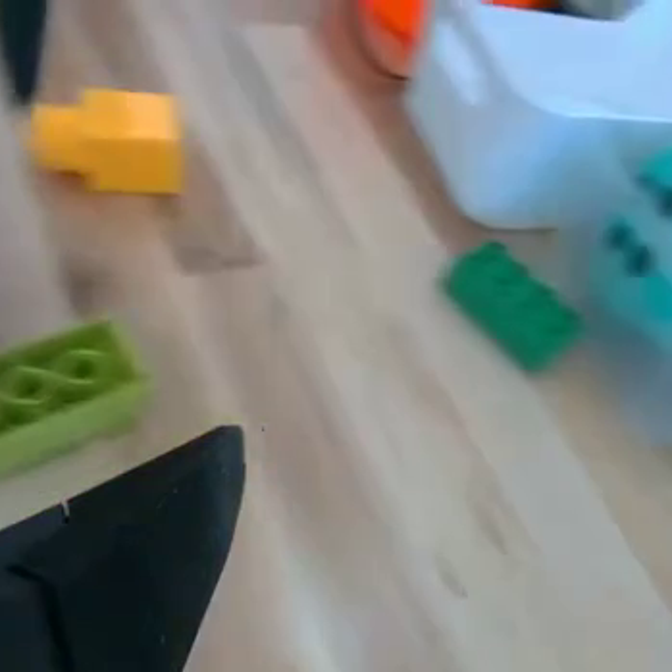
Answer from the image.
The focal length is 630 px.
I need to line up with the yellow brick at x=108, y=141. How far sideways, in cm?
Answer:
13.7 centimeters to the left
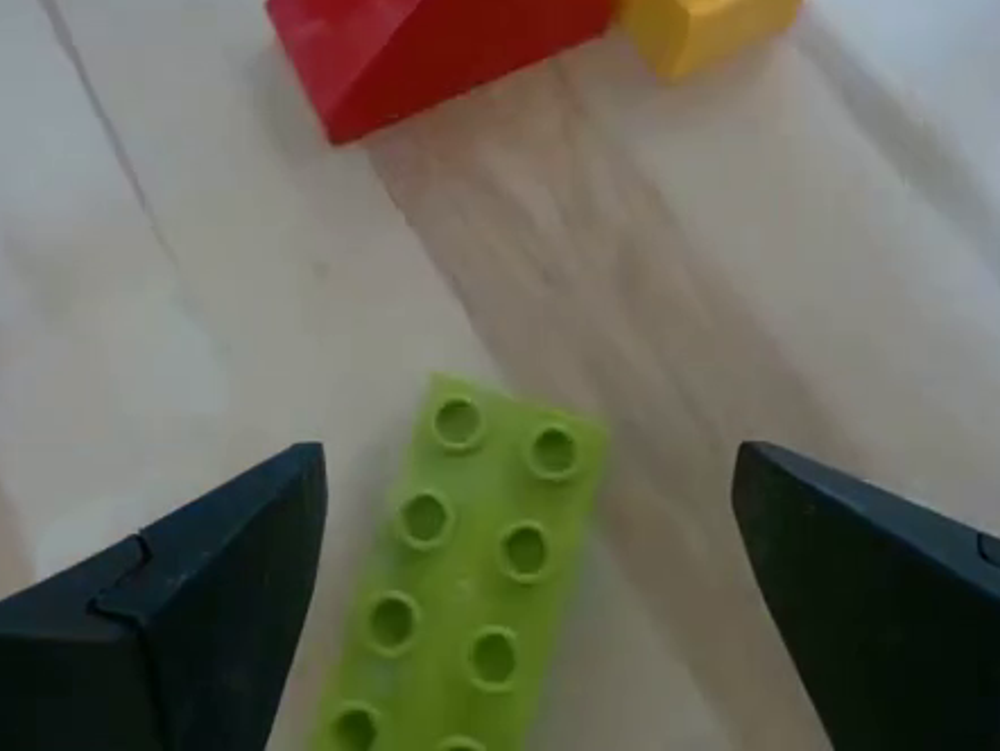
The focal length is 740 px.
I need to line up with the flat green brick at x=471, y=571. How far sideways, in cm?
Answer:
1.1 centimeters to the left
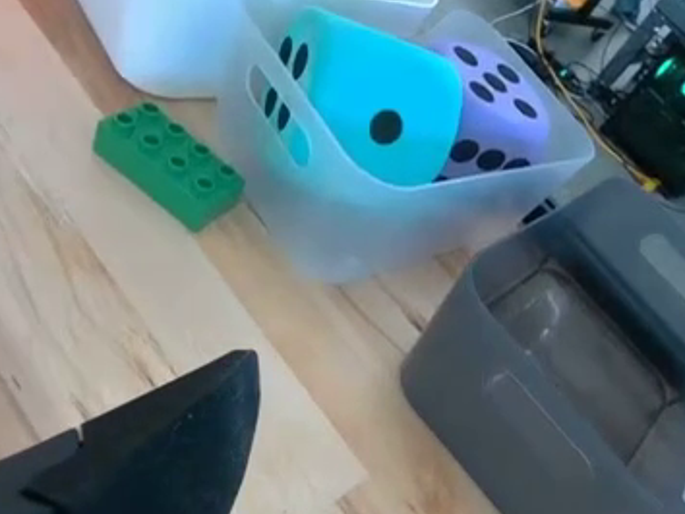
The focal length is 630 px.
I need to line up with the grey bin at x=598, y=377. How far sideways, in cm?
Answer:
9.1 centimeters to the right
